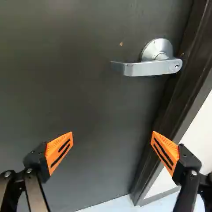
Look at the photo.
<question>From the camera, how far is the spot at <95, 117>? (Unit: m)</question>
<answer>about 0.311 meters</answer>
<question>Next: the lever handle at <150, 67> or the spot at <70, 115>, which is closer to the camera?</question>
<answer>the lever handle at <150, 67></answer>
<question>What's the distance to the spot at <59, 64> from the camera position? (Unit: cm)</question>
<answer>about 22.4 centimeters</answer>
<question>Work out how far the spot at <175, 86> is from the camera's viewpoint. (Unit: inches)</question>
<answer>about 11.1 inches</answer>
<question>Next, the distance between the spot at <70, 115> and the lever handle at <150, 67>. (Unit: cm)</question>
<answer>about 22.4 centimeters</answer>
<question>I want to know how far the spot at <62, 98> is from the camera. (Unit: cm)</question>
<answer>about 26.1 centimeters</answer>
